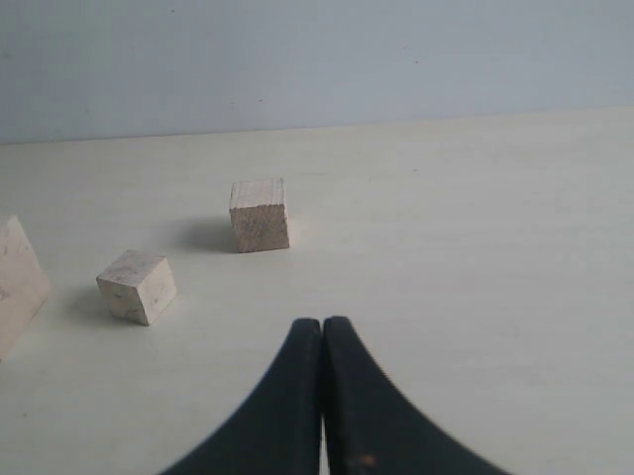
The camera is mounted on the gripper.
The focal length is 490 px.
The distance from the camera to the small wood cube near x=137, y=286 is 364 millimetres.
For the small wood cube near x=137, y=286, the width is 60 millimetres.
